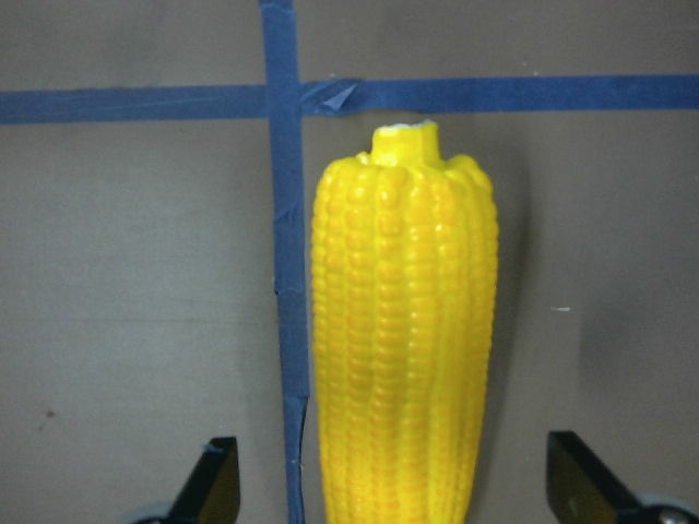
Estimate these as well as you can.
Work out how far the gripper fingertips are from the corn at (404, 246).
~7.3 centimeters
